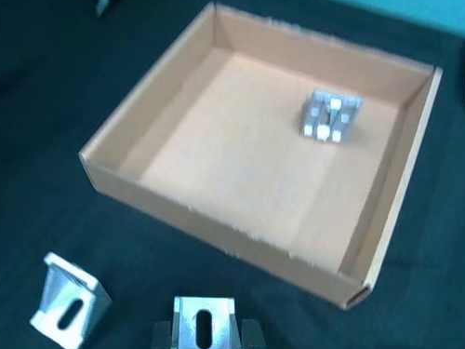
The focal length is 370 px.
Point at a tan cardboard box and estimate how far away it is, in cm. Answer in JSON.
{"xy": [188, 211], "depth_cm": 23.5}
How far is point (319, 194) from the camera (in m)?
0.274
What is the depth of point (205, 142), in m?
0.303
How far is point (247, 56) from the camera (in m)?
0.354
